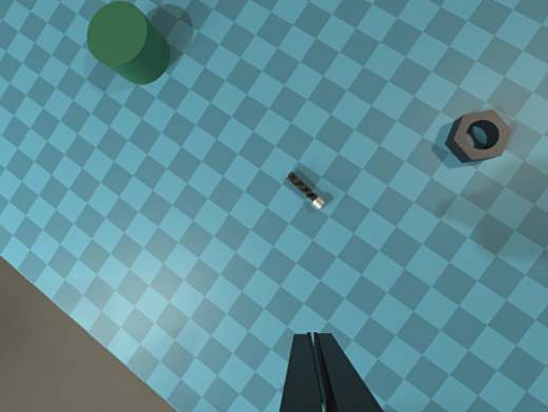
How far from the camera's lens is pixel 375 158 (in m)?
0.205

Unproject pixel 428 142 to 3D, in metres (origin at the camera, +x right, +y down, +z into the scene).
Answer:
(0.093, -0.038, 0.201)

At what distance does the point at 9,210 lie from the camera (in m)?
0.238

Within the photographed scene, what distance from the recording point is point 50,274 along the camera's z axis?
0.233m

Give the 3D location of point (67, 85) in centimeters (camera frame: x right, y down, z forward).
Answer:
(-15.0, -8.8, 23.3)

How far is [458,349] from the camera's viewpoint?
19.8 centimetres

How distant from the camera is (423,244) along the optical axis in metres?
0.201

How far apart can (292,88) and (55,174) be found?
180mm

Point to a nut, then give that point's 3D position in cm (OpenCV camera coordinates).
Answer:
[490, 129], at (12.2, -4.3, 19.0)

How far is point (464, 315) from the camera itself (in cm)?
19.8

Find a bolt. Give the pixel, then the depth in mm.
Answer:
(307, 191), 203 mm

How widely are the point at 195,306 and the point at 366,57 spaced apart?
0.193m

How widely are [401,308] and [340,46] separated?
165mm

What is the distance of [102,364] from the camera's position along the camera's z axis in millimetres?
1014

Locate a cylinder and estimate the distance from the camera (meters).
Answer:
[128, 43], 0.193 meters

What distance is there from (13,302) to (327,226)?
125.9 cm

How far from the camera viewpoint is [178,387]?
22.0cm
